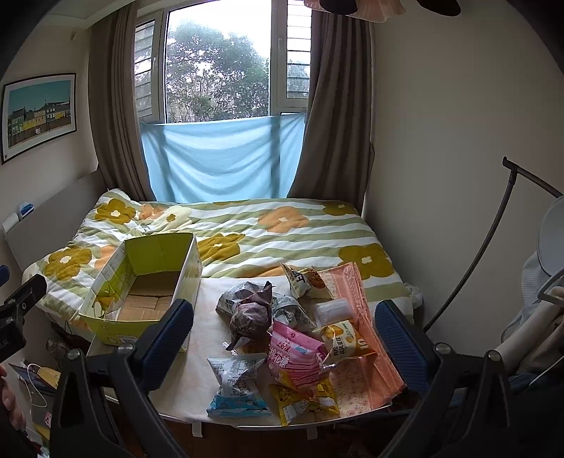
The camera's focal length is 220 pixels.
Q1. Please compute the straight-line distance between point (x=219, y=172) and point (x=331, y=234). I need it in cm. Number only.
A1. 101.5

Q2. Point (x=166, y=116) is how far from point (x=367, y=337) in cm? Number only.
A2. 197.3

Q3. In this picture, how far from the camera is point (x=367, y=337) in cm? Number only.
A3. 38.0

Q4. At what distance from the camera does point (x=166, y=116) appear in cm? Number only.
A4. 141.1

